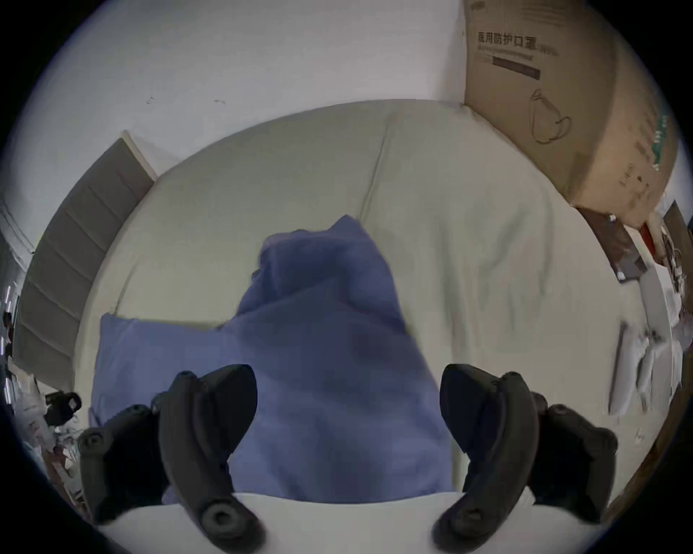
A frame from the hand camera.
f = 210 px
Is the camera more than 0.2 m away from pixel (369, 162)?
Yes.
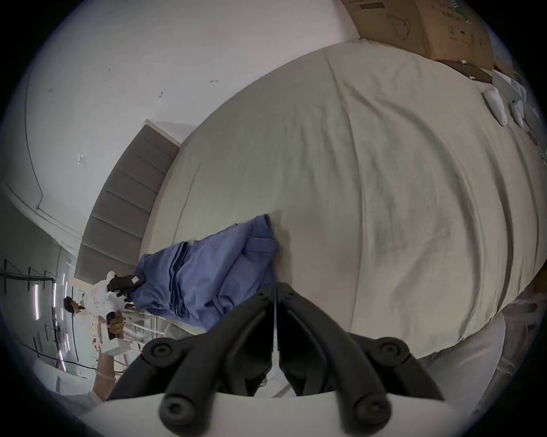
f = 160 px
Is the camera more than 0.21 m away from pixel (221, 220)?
Yes.
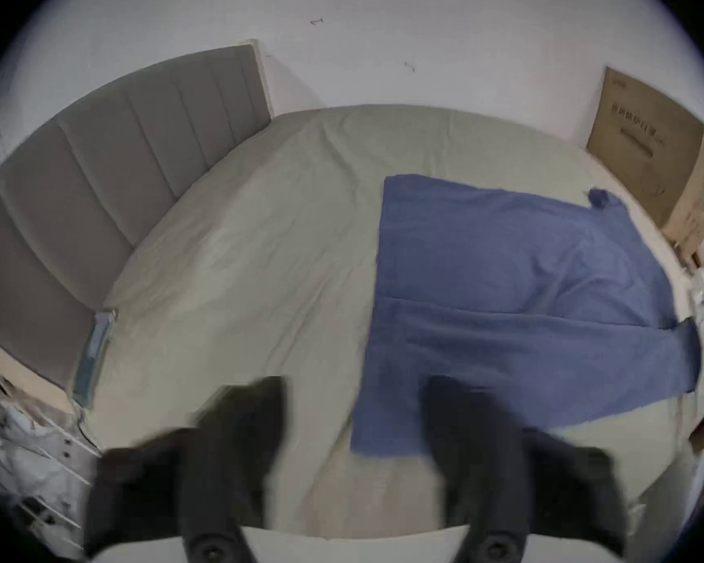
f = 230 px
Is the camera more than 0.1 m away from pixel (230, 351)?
Yes.
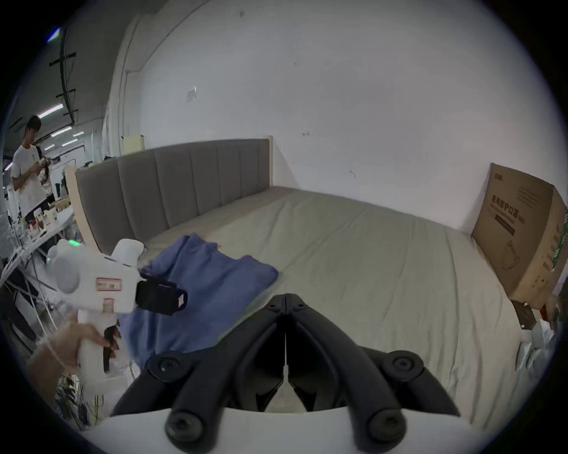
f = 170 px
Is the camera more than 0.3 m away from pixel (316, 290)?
Yes.
